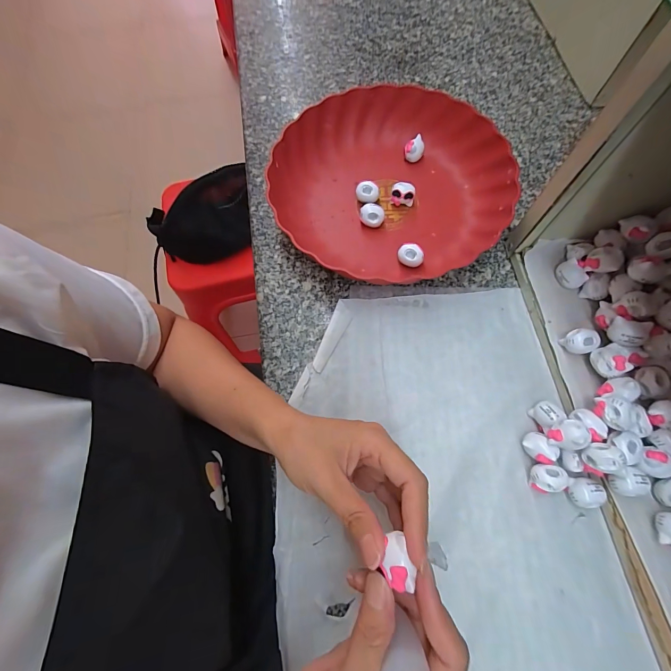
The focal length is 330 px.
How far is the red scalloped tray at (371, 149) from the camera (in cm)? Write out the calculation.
Opposite edges: (265, 180), (519, 180)
Physical span ≈ 27.3 cm
Span in the image = 519 - 265 = 254 px
Distance = focal length × physical span / span in the image = 330 × 27.3 / 254 = 35.5 cm
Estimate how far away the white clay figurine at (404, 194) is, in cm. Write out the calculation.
Opposite edges: (403, 181), (403, 205)
Physical span ≈ 2.6 cm
Span in the image = 205 - 181 = 24 px
Distance = focal length × physical span / span in the image = 330 × 2.6 / 24 = 35.8 cm
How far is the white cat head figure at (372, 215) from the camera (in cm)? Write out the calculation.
Opposite edges: (372, 203), (372, 228)
Physical span ≈ 2.7 cm
Span in the image = 228 - 203 = 25 px
Distance = focal length × physical span / span in the image = 330 × 2.7 / 25 = 35.6 cm
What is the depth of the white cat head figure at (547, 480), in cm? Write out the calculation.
Opposite edges: (528, 478), (570, 478)
Physical span ≈ 3.3 cm
Span in the image = 570 - 528 = 42 px
Distance = focal length × physical span / span in the image = 330 × 3.3 / 42 = 25.9 cm
